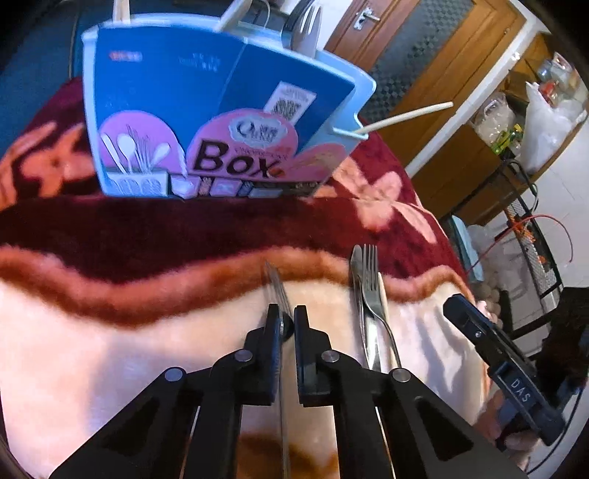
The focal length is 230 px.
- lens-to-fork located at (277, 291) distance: 13.3 cm
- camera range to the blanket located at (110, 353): 7.9 cm
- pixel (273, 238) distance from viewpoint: 15.1 cm
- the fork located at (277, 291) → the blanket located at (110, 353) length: 10.2 cm
